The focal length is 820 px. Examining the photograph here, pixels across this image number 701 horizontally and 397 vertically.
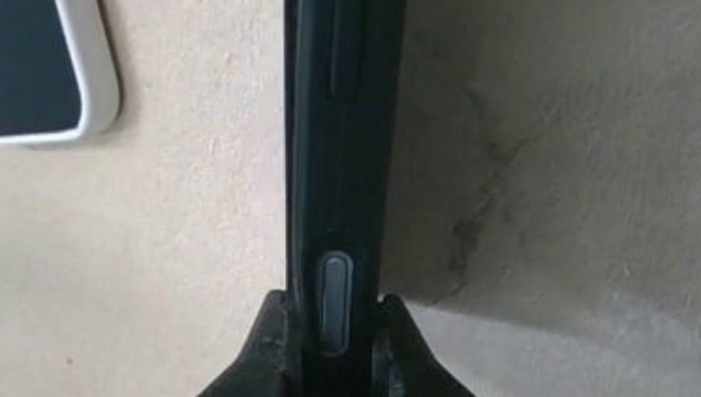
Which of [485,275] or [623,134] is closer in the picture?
[623,134]

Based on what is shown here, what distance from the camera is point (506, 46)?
0.498 feet

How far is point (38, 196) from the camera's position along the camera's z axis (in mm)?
278

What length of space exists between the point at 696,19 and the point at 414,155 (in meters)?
0.063

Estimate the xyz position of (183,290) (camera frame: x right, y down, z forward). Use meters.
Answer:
(-0.049, 0.027, 0.240)

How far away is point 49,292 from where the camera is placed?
0.963 ft

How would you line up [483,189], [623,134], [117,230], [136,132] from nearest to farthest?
[623,134]
[483,189]
[136,132]
[117,230]

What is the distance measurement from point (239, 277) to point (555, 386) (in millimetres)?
92

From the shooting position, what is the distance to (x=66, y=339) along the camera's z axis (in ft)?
0.971

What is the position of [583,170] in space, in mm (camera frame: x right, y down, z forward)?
(43, -5, 149)

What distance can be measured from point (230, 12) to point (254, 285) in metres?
0.071

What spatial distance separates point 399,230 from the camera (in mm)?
181

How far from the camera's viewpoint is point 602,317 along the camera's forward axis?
155 mm

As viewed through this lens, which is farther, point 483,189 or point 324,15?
point 483,189

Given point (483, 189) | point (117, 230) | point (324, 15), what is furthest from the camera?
point (117, 230)

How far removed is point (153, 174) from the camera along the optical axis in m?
0.233

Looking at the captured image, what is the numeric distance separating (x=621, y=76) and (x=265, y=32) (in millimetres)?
84

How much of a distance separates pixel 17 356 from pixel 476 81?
248 millimetres

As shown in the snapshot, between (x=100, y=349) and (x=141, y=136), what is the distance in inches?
3.61

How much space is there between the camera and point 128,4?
0.217 m

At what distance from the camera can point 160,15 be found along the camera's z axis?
210mm

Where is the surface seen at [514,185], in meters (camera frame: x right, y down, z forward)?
(0.032, -0.002, 0.159)

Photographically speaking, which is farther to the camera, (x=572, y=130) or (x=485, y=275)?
(x=485, y=275)
